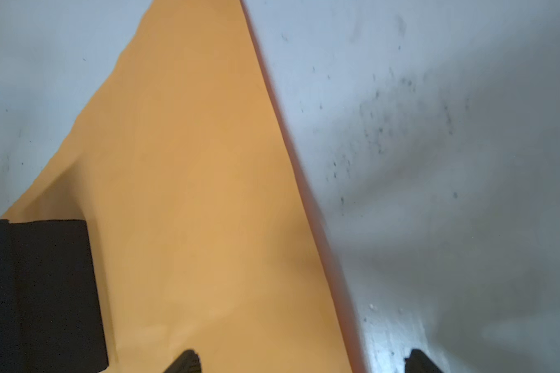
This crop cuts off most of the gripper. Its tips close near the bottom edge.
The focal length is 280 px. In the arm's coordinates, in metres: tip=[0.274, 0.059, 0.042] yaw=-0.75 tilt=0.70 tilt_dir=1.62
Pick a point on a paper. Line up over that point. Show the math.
Paper: pixel (205, 203)
Going straight down, the gripper lands at: (339, 327)
Gap right in the picture ≈ -0.086 m
Gap up in the picture ≈ 0.054 m
Picture right, in the arm's axes = (cos(yaw), sin(yaw)) = (cos(-0.75), sin(-0.75)) = (0.732, -0.682)
Picture up, in the arm's axes = (-sin(yaw), cos(yaw)) = (0.682, 0.732)
Move = gap right × picture right + gap up × picture up = -0.086 × (0.732, -0.682) + 0.054 × (0.682, 0.732) = (-0.026, 0.098) m
Goal = tip + move = (0.274, 0.059) + (-0.026, 0.098) = (0.248, 0.157) m
Distance to move = √((-0.026)² + 0.098²) = 0.101 m
Lined up before the move (within 0.02 m)? 0.101 ≥ 0.02, so no
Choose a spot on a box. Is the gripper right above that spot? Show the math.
Box: pixel (17, 309)
Going straight down, the gripper lands at: (339, 327)
Gap right in the picture ≈ -0.222 m
Gap up in the picture ≈ -0.015 m (as if seen from straight overhead; perspective puts the point's pixel above the landing spot)
Picture right, in the arm's axes = (cos(yaw), sin(yaw)) = (cos(-0.75), sin(-0.75)) = (0.732, -0.682)
Picture up, in the arm's axes = (-sin(yaw), cos(yaw)) = (0.682, 0.732)
Move = gap right × picture right + gap up × picture up = -0.222 × (0.732, -0.682) + (-0.015) × (0.682, 0.732) = (-0.173, 0.140) m
Goal = tip + move = (0.274, 0.059) + (-0.173, 0.140) = (0.101, 0.199) m
Distance to move = √((-0.173)² + 0.140²) = 0.223 m
Lined up (within 0.02 m)? 0.223 ≥ 0.02, so no
